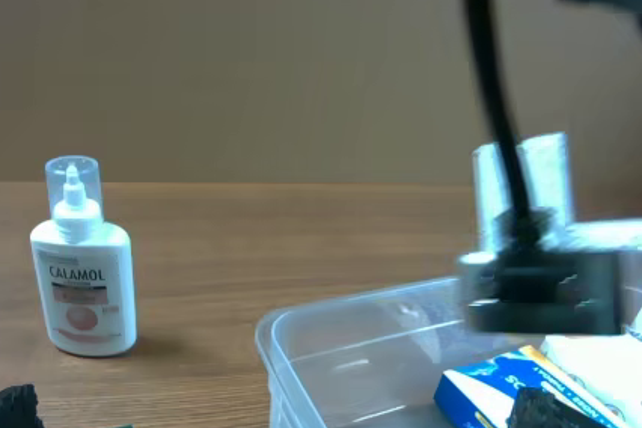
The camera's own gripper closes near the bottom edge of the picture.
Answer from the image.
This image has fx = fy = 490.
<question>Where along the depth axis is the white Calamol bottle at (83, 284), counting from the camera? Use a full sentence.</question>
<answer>The range from the camera to the white Calamol bottle at (83, 284) is 30.8 cm.</answer>
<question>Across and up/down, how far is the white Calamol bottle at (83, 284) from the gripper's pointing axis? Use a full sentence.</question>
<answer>In gripper coordinates, pointing the fingers straight at the white Calamol bottle at (83, 284) calls for a shift of 12.1 cm left and 8.9 cm down.</answer>
